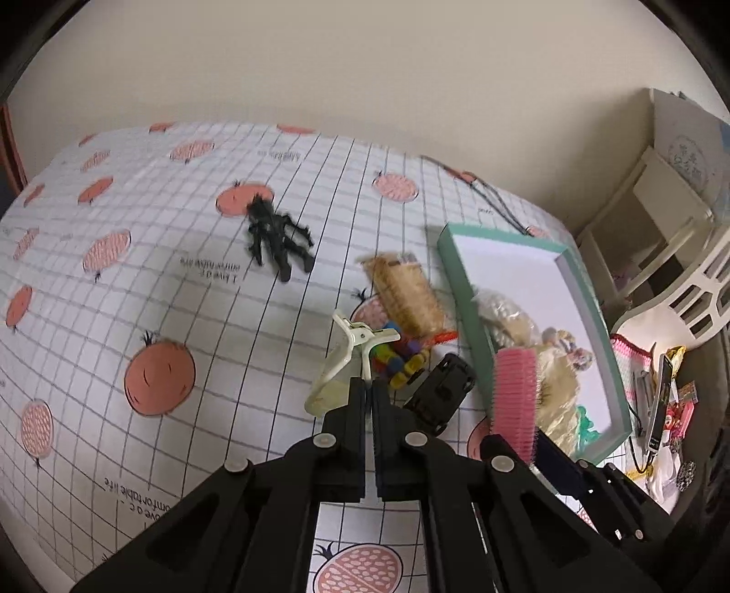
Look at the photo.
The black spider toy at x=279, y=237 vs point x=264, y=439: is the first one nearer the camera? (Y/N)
N.
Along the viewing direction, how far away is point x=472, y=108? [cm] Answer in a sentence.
Measured from the camera, point x=472, y=108 is 35.1 cm away.
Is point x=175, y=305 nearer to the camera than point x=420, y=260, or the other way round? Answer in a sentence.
For point x=420, y=260 versus point x=175, y=305, closer to the camera is point x=175, y=305.
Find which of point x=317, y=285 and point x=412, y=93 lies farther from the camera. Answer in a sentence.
As for point x=317, y=285 and point x=412, y=93, the farther away is point x=412, y=93.
